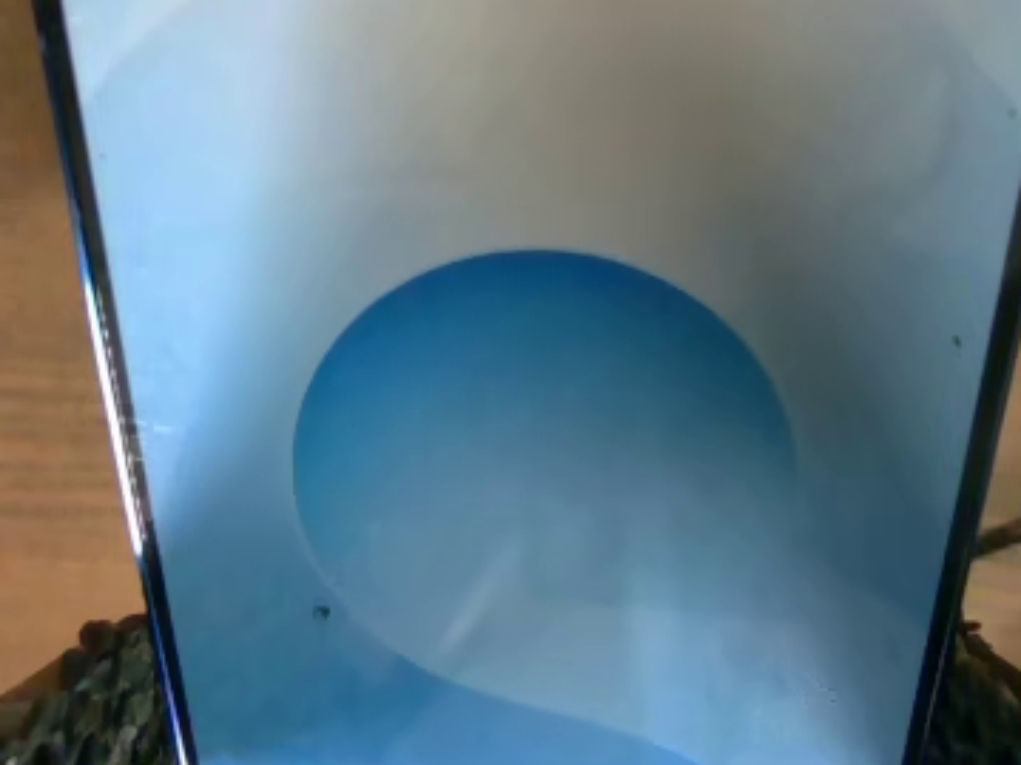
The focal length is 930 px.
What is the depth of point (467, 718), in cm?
9.1
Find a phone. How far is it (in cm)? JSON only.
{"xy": [558, 135], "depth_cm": 7.1}
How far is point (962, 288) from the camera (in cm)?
7.4
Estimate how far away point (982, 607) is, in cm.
29.0
